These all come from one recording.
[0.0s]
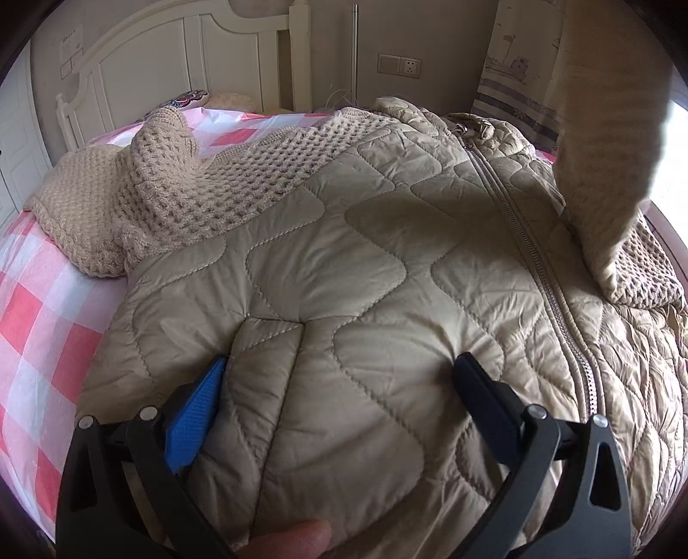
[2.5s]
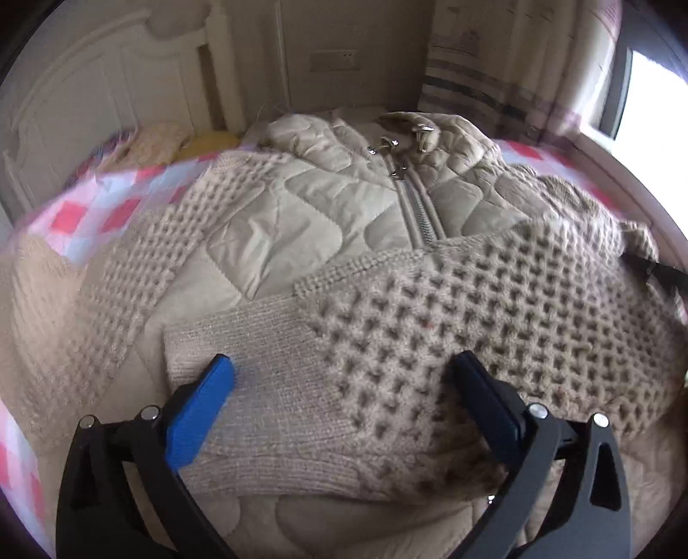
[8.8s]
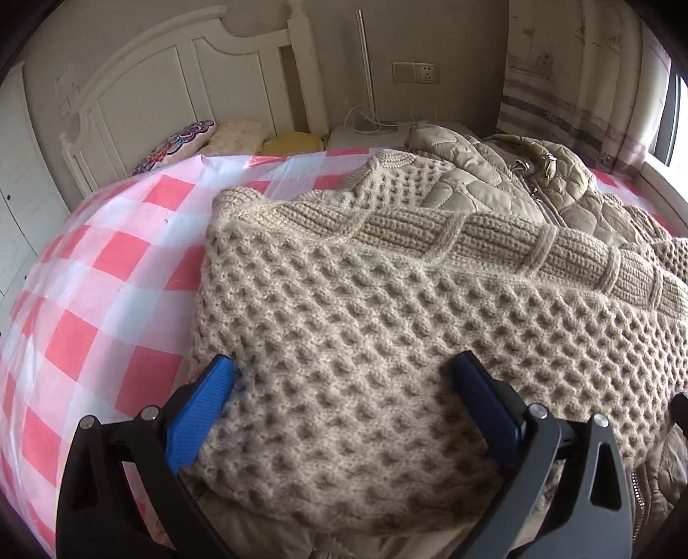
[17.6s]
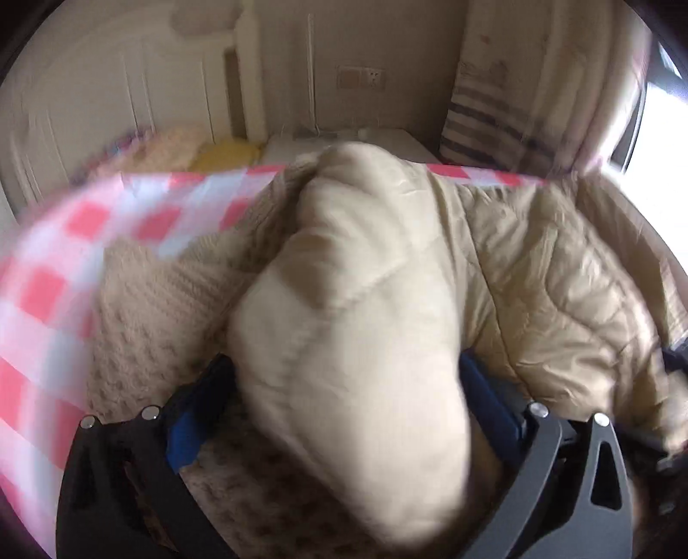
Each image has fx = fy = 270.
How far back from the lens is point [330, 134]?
Roughly 31.3 inches
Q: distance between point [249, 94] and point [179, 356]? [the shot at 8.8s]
Roughly 39.5 inches
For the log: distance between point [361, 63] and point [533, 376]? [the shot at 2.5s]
Roughly 41.3 inches
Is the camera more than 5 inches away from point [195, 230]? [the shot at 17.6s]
Yes
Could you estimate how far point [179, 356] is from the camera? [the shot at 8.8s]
Roughly 6.0 inches
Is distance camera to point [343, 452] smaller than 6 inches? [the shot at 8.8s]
Yes
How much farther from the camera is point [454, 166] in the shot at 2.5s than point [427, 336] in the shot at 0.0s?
3.9 inches
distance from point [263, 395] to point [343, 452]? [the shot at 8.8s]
Roughly 1.6 inches
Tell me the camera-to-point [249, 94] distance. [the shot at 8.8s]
Roughly 30.3 inches
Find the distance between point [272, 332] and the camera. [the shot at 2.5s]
Roughly 4.7 inches
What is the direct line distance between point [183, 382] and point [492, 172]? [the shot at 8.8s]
Roughly 12.3 inches
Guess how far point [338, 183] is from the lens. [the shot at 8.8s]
Roughly 10.6 inches
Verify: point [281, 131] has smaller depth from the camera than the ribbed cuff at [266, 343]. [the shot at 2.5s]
No
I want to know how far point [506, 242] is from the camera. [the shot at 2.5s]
Roughly 5.5 inches
